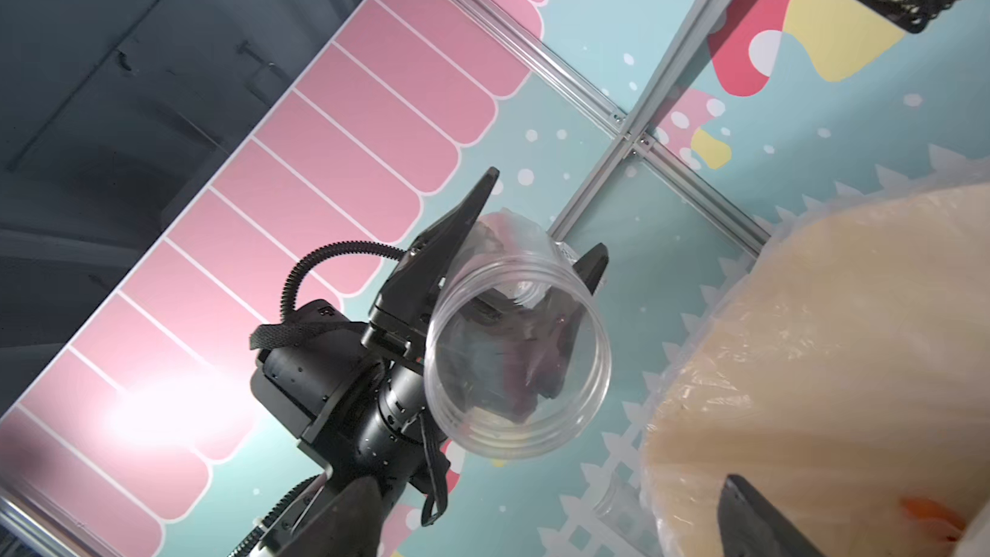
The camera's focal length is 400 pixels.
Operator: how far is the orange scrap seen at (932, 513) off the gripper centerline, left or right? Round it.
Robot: Right: 0.27 m.
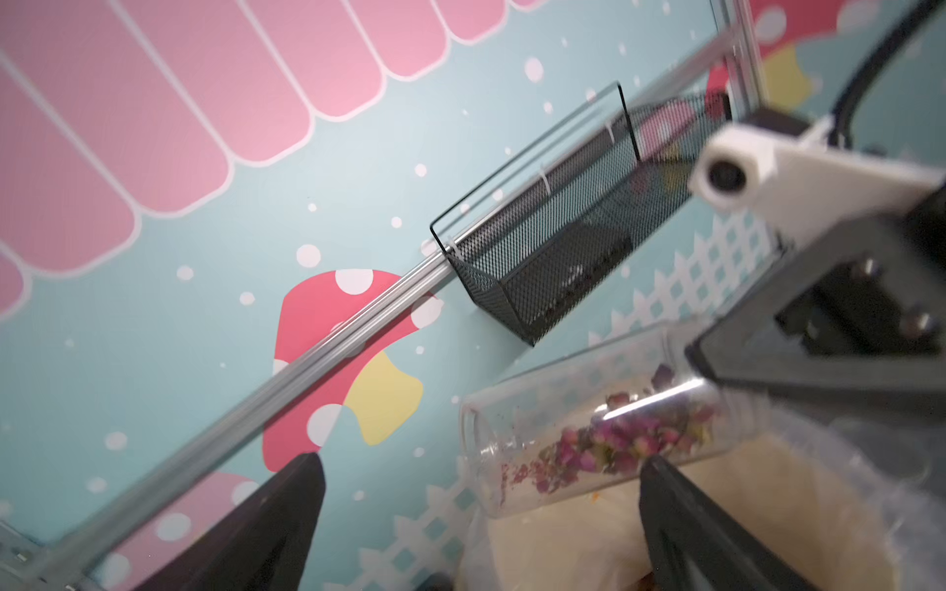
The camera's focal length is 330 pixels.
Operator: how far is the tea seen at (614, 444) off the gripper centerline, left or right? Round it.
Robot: Right: 0.06 m.
